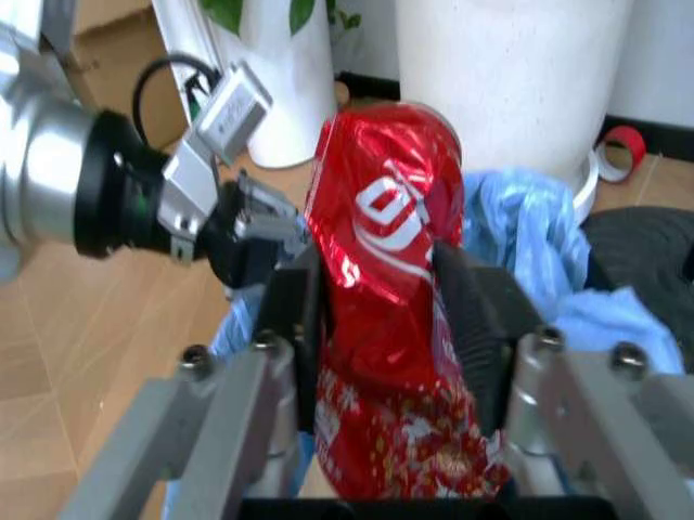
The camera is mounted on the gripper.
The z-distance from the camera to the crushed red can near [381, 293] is 0.115 m.
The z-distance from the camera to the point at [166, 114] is 1.508 m.
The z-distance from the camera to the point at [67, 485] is 0.640 m.
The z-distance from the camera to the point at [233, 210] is 0.216 m.
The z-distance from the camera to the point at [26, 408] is 0.778 m.
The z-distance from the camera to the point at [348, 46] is 1.417 m.
